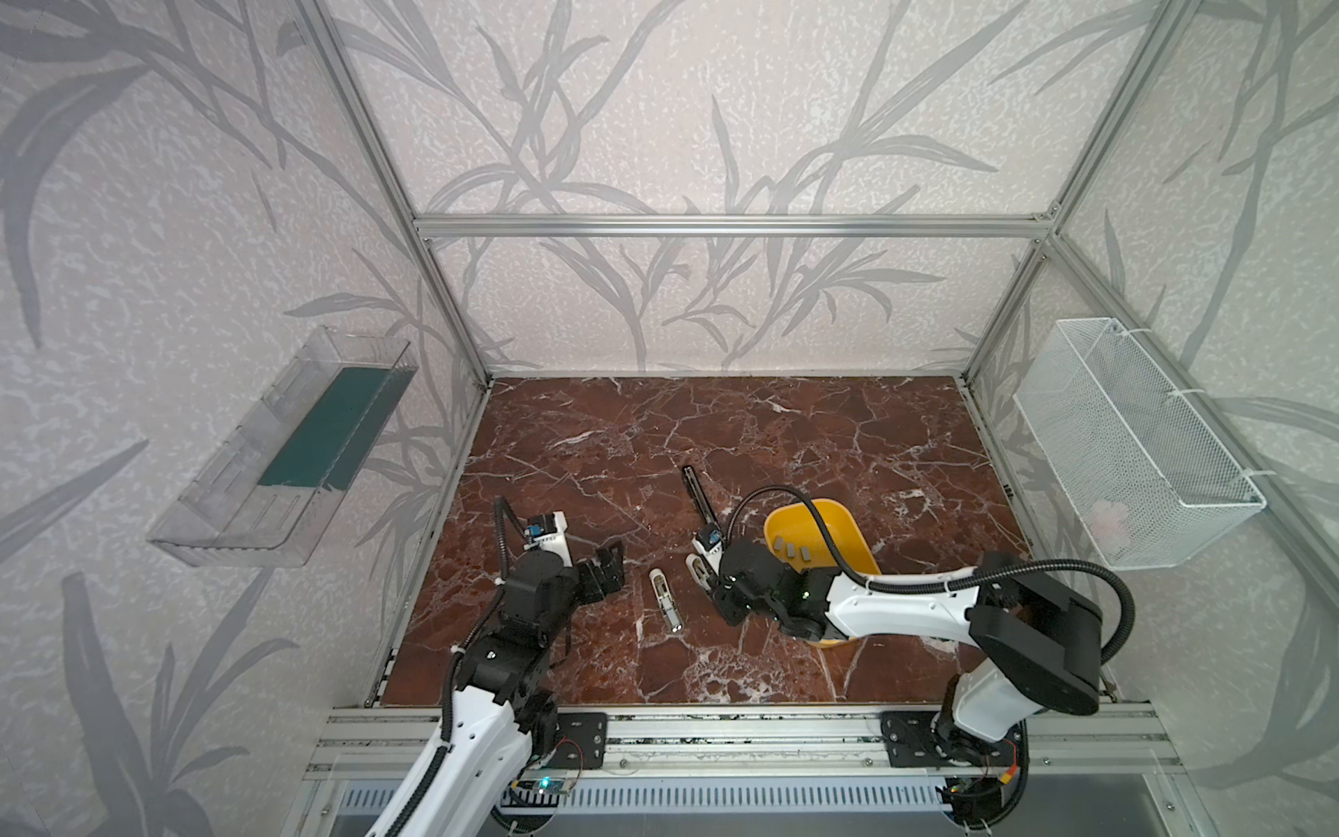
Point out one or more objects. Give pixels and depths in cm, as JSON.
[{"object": "black stapler", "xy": [693, 485], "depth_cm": 101.7}, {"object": "white wire mesh basket", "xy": [1141, 497], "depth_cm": 77.4}, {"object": "aluminium frame crossbar", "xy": [426, 225], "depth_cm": 95.1}, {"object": "aluminium base rail", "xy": [344, 743], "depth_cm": 76.7}]
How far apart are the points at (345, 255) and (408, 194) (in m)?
0.180
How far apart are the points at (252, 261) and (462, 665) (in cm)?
56.7
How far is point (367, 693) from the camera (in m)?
0.844
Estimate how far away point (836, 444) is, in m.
1.114
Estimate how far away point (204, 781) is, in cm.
58.9
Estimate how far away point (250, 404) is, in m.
0.647
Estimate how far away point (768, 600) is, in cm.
65.6
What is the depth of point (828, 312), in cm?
115.6
